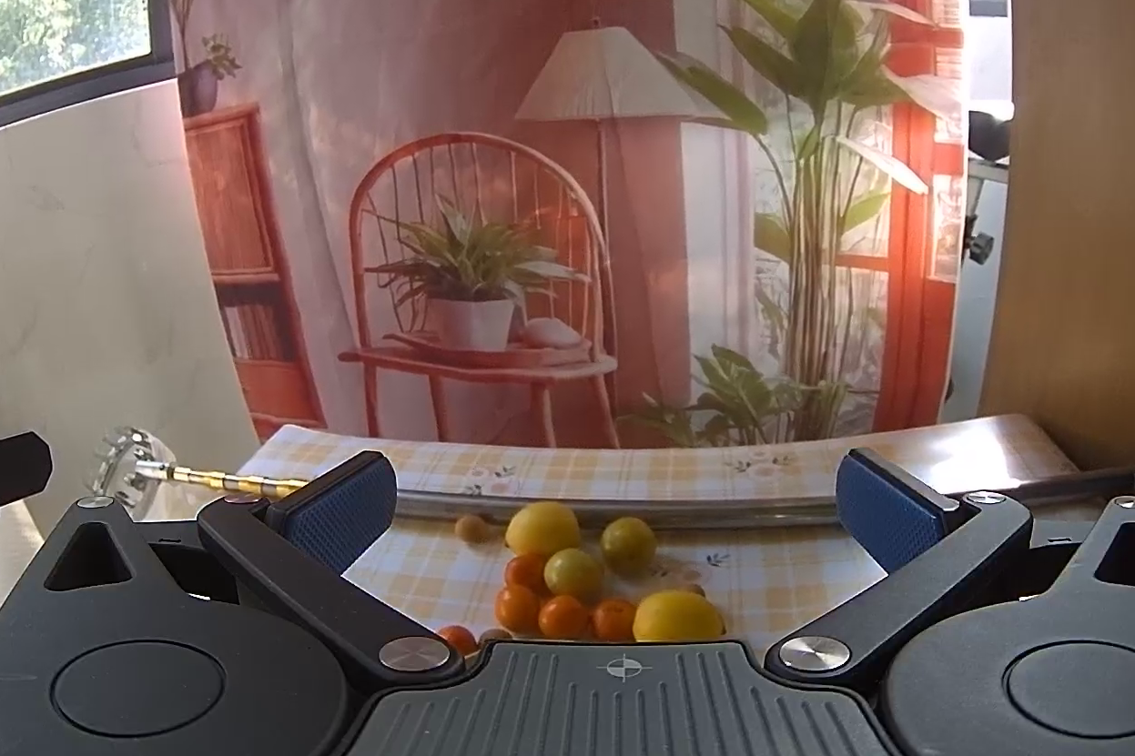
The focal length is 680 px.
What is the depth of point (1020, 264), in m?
0.684
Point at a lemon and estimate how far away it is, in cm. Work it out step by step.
Location: (543, 528)
Edge pixels: (507, 529), (579, 529)
Apparent size = 579 - 507 = 72 px
Real size ≈ 6.0 cm
Depth = focal length × real size / apparent size = 680 × 6.0 / 72 = 56.7 cm
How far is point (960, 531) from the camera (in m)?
0.079
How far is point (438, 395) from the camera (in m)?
1.080
